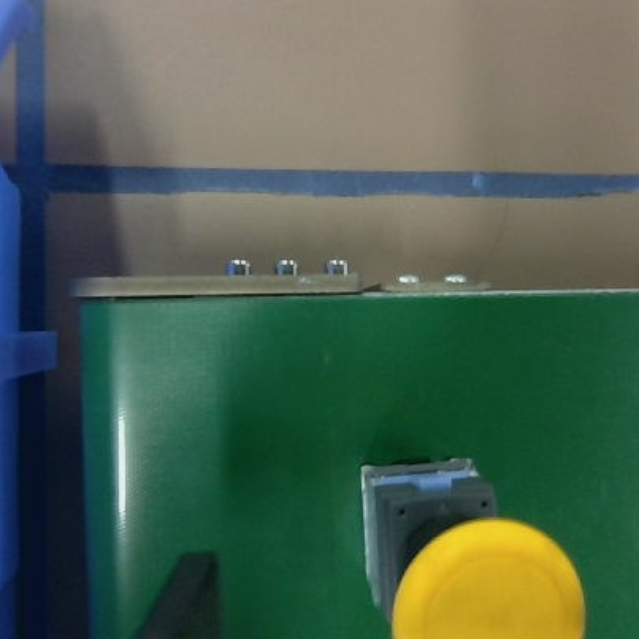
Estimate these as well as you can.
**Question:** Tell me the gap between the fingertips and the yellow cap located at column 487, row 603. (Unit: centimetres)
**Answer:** 1.7 centimetres, roughly.

